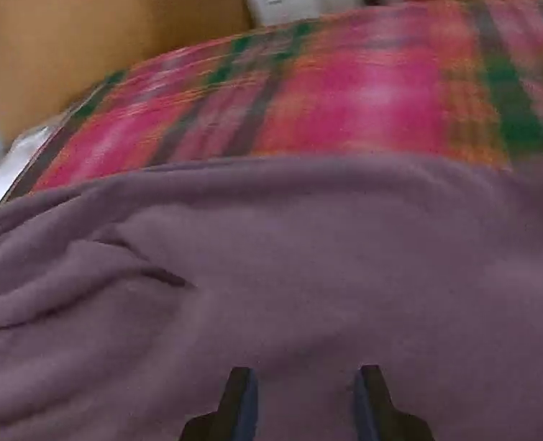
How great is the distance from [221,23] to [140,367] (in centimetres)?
112.8

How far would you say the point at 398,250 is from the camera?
205 mm

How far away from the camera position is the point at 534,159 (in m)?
0.220

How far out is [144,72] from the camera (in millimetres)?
578

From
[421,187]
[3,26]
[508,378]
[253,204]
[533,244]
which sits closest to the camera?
[508,378]

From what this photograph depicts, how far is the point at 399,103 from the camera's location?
30.3cm

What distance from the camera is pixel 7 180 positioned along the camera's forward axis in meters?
0.710

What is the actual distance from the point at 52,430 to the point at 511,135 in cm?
31.0

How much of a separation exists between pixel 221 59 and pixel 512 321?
441mm

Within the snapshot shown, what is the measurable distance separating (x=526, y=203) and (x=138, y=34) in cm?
93.8

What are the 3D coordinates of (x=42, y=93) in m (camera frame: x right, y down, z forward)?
(-0.660, -0.377, 1.122)

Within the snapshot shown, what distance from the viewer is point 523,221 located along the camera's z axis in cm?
19.3

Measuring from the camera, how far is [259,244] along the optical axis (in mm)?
231

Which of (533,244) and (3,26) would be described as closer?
(533,244)

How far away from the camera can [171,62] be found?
0.563m

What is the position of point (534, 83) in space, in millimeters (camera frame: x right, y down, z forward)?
(189, -106, 274)

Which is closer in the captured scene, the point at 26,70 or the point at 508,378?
the point at 508,378

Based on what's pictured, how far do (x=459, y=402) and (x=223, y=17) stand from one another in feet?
3.961

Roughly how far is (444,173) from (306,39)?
29.0 centimetres

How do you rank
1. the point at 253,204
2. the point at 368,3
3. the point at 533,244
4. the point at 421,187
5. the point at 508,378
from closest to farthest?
the point at 508,378, the point at 533,244, the point at 421,187, the point at 253,204, the point at 368,3

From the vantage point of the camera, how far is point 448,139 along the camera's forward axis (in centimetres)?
25.7

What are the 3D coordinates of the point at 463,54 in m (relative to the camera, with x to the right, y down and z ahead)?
(0.157, -0.144, 0.330)
